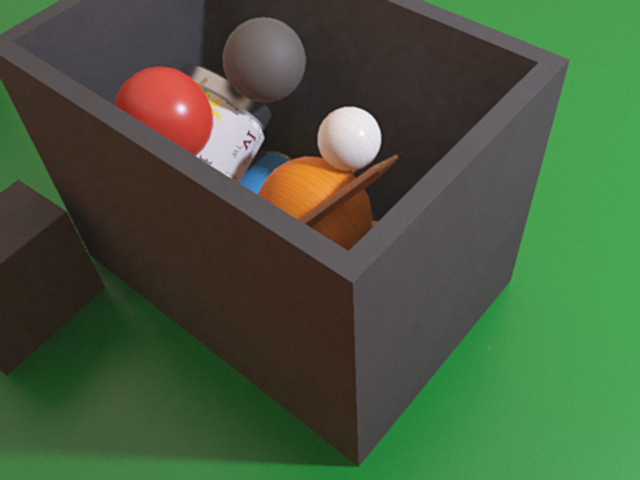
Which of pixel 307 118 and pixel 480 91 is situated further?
pixel 307 118

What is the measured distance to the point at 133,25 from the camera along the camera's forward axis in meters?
0.52

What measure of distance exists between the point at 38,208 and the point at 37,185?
6.68 inches

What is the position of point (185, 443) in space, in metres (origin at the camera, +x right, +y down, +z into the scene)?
(-0.096, 0.146, 0.507)

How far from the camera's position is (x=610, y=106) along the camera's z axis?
70.3 centimetres

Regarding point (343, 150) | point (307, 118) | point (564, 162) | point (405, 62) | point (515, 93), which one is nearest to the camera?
point (515, 93)

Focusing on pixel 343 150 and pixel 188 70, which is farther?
pixel 188 70

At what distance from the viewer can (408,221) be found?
33.9 centimetres

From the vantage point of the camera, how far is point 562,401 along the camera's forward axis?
0.51 metres

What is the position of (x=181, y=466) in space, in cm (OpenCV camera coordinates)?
(-9.7, 15.9, 49.6)

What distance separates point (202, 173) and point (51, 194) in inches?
14.14

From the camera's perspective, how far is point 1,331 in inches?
20.55

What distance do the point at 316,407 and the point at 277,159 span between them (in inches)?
8.93

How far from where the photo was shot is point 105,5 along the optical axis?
0.49m

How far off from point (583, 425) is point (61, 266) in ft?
1.32

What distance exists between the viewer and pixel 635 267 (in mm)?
581

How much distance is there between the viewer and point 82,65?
1.642 feet

